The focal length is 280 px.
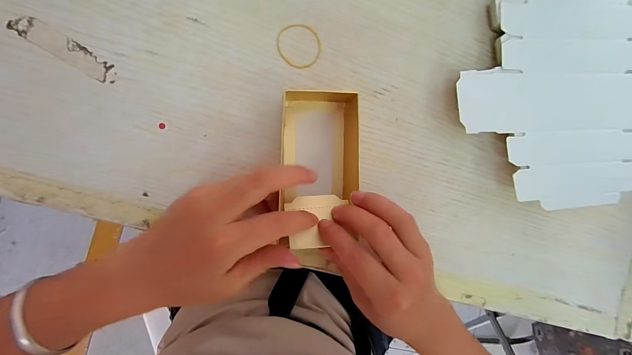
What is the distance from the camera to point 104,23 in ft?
0.667

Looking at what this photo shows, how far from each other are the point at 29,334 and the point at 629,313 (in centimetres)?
54.0

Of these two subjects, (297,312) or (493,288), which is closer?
(493,288)

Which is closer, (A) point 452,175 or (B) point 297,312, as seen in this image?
(A) point 452,175

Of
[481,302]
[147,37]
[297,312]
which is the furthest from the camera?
[297,312]

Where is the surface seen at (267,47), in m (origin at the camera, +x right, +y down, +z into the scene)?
(-0.039, -0.105, 0.222)

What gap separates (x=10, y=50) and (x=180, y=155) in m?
0.132

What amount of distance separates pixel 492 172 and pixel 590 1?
0.580ft

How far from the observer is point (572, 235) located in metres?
0.283

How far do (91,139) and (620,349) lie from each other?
3.068 feet

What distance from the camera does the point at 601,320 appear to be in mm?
295

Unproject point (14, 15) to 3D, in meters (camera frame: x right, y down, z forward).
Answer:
(-0.211, -0.114, 0.193)

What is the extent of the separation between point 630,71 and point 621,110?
0.038 m

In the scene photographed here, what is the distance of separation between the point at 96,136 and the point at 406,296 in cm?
24.8

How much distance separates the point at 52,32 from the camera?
0.647ft

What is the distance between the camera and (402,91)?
9.60 inches

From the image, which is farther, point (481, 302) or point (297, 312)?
point (297, 312)

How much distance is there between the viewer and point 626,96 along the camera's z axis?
26.6 centimetres

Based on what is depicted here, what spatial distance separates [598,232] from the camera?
289 mm

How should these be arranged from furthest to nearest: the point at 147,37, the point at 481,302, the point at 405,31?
the point at 481,302 → the point at 405,31 → the point at 147,37

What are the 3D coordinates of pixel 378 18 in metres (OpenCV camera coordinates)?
(0.054, -0.136, 0.236)

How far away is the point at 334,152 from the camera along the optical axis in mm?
235

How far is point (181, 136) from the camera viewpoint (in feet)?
0.707
